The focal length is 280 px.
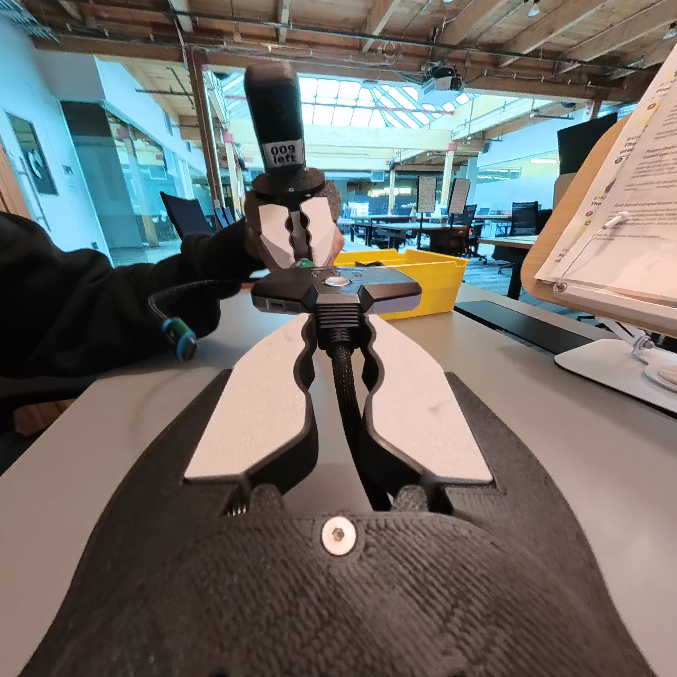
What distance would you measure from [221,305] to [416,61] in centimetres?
607.9

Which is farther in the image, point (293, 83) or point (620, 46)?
point (620, 46)

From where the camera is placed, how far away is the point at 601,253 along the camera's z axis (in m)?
0.302

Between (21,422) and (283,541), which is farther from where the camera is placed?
(21,422)

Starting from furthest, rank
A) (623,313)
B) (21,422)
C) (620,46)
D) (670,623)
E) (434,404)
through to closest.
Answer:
(620,46), (21,422), (623,313), (670,623), (434,404)

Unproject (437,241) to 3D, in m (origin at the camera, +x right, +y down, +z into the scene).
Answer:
(1.217, -1.200, 3.496)

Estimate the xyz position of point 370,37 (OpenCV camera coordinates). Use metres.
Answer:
(0.426, -3.975, 3.747)

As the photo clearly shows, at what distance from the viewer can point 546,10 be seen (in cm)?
391.4

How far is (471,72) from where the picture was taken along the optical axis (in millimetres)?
4821

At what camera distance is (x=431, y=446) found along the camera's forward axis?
70 mm

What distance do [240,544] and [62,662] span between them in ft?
0.083

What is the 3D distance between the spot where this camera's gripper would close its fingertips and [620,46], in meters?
8.043

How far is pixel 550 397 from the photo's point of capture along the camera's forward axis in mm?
306

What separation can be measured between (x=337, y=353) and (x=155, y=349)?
0.356 m

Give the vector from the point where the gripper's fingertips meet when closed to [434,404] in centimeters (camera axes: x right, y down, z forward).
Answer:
(2.7, 2.7, -6.3)

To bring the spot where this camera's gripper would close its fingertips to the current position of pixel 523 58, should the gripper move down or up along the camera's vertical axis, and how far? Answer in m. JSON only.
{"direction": "up", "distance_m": 4.770}

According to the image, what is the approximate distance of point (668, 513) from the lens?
18.7 centimetres

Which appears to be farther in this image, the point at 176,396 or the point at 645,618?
the point at 176,396

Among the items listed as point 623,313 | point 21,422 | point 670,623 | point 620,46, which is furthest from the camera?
point 620,46

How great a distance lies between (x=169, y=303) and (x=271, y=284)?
0.842 feet

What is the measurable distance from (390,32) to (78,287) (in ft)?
20.227

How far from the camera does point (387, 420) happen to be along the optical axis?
77 millimetres

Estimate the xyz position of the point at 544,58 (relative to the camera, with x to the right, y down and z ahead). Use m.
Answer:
(3.288, -4.471, 4.539)

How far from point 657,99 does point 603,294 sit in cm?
23.1

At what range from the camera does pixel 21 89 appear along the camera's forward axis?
3.303 m

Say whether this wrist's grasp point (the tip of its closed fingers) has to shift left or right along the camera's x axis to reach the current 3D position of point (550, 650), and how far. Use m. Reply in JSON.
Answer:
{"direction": "right", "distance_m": 0.029}

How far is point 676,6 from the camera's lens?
3688 millimetres
